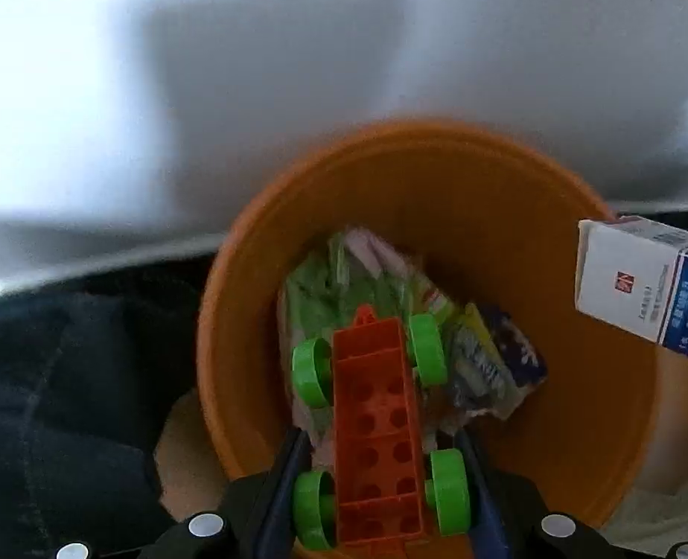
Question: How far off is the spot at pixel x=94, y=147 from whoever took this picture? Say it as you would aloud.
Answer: Nineteen centimetres

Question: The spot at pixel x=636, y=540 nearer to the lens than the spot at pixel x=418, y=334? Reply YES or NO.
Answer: NO

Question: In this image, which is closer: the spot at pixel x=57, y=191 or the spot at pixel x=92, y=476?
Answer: The spot at pixel x=92, y=476

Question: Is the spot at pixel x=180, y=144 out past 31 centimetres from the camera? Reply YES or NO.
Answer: NO

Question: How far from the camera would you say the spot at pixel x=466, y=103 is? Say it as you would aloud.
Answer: Twenty centimetres

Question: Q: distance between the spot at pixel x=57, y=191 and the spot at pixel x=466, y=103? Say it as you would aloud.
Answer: Twenty-two centimetres

